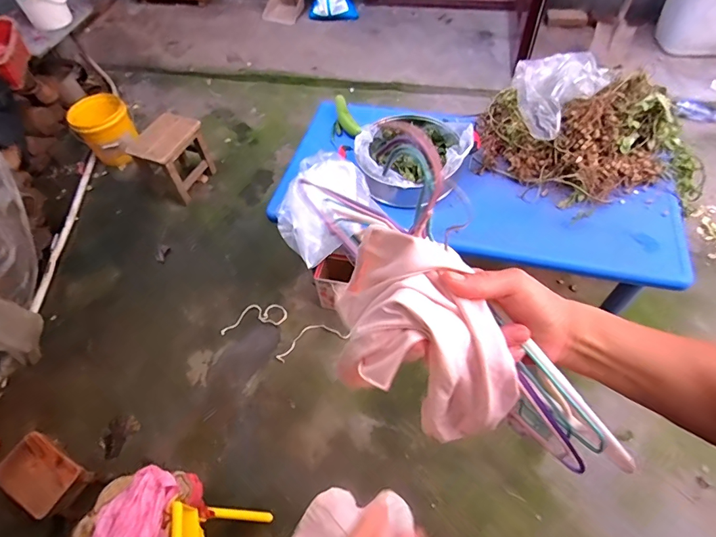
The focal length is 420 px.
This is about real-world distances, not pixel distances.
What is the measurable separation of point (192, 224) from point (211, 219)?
3.13 inches

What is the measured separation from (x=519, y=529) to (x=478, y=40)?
2219mm

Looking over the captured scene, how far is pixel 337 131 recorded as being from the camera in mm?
1401

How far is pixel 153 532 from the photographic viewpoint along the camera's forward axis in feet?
2.560

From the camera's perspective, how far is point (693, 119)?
1935 millimetres

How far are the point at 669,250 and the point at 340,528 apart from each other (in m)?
1.138

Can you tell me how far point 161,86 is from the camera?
87.98 inches

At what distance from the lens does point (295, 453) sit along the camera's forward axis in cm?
127.3

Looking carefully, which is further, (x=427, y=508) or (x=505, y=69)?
(x=505, y=69)

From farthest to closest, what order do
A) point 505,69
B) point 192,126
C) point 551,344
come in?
point 505,69, point 192,126, point 551,344

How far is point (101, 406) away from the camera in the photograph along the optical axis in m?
1.403

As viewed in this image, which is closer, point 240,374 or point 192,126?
point 240,374

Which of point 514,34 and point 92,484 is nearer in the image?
point 92,484

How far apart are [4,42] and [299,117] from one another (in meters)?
1.199

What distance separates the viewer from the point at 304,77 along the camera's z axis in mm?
2183

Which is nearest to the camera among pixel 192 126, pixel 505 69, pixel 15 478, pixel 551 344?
pixel 551 344

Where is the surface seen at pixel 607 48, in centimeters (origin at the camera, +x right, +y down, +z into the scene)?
(112.1, -98.6, 188.9)

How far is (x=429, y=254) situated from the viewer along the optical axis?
1.109 ft

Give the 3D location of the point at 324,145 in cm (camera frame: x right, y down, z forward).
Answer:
(-11.2, -40.6, 139.0)

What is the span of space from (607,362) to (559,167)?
0.998 meters

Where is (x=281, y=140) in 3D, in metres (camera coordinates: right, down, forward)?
(-0.370, -0.620, 2.035)

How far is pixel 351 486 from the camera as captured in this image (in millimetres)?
1213

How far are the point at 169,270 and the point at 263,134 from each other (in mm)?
805
